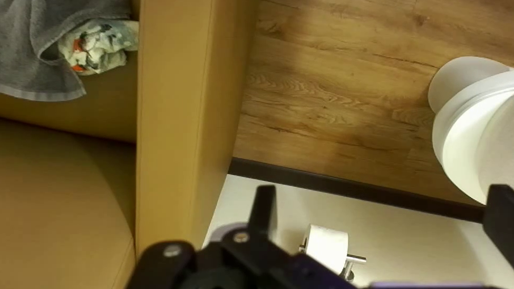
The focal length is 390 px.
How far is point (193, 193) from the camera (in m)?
0.71
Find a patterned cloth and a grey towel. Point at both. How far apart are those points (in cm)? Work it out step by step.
Patterned cloth: pixel (98, 47), depth ≈ 70.7 cm
Grey towel: pixel (25, 40), depth ≈ 68.0 cm
Difference in the image plane ≈ 11.3 cm
Depth difference = 70.7 - 68.0 = 2.7 cm
Total distance = sqrt(difference in the image plane^2 + depth difference^2) = sqrt(11.3^2 + 2.7^2) = 11.6 cm
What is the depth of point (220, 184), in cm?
116.1
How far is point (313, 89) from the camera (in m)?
1.34
